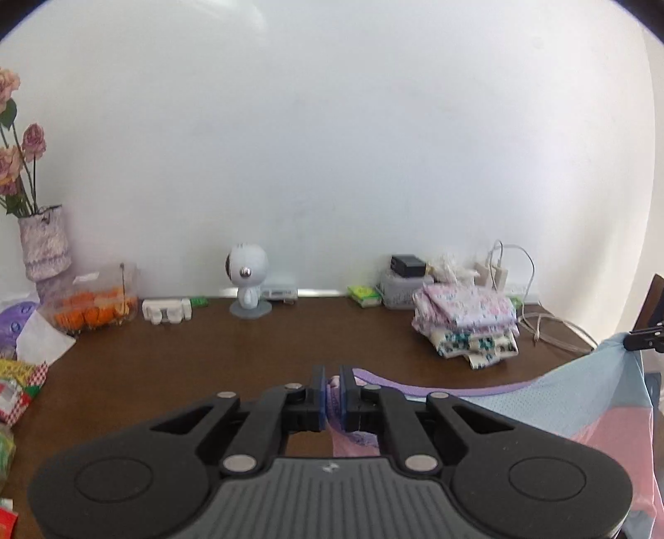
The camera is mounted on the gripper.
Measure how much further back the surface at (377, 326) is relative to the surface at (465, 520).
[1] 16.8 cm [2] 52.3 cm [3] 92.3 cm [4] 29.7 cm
2
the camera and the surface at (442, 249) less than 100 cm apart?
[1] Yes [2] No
1
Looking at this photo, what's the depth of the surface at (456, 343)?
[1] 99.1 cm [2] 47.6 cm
2
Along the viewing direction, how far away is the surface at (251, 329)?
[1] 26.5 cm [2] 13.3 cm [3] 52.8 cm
3
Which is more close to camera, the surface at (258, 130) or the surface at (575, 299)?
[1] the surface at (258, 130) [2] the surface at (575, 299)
1
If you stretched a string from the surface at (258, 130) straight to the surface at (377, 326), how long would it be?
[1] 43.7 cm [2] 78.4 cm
1
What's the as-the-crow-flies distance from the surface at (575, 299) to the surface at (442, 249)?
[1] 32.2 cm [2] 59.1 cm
2
